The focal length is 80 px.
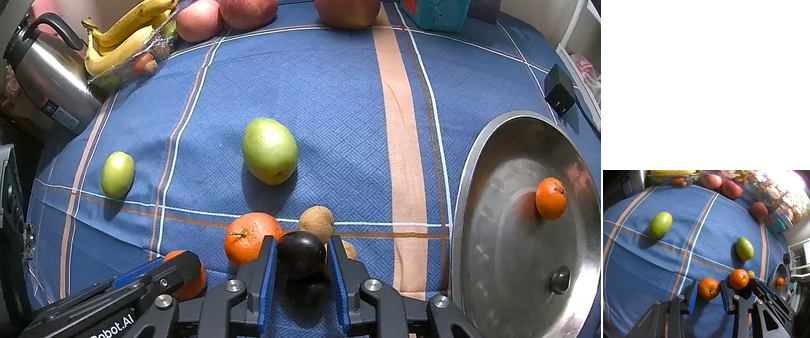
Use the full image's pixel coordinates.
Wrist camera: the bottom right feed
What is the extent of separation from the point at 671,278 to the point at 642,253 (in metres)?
0.072

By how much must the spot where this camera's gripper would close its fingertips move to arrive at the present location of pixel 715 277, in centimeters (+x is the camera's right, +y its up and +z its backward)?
(1.4, 0.4, -1.6)

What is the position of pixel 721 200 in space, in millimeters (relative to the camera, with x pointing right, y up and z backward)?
(43, 186, -190)

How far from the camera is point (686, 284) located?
12.8cm

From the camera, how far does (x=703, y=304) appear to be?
13.0 cm

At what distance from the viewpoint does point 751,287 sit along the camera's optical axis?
13.1 cm

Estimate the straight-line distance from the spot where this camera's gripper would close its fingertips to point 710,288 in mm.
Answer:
21

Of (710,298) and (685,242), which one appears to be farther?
(685,242)

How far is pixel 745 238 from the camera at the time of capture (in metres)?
0.156

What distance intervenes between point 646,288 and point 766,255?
33.1 cm

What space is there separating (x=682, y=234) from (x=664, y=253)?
0.164ft

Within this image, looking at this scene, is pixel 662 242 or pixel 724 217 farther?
pixel 724 217

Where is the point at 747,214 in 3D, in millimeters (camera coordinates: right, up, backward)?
(138, 164, -218)

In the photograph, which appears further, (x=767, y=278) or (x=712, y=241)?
(x=767, y=278)

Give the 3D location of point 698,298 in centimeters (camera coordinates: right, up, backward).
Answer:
(-1.7, -6.7, -12.9)

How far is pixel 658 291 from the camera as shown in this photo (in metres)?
0.110

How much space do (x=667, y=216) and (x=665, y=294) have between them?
5.15 inches

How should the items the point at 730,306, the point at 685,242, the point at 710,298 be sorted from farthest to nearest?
the point at 685,242 > the point at 710,298 > the point at 730,306

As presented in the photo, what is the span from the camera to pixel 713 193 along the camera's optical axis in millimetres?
188

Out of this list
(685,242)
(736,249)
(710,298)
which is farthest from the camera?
(736,249)

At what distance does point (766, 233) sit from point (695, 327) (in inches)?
14.91

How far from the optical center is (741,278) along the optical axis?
0.130 metres

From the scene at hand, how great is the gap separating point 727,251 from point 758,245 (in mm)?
123

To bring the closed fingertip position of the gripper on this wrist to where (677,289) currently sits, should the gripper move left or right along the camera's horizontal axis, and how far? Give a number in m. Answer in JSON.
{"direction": "left", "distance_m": 0.051}

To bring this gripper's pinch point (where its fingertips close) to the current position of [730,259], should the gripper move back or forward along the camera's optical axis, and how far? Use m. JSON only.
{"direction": "forward", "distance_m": 0.032}

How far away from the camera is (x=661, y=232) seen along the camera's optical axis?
106mm

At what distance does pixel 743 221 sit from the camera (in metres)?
0.200
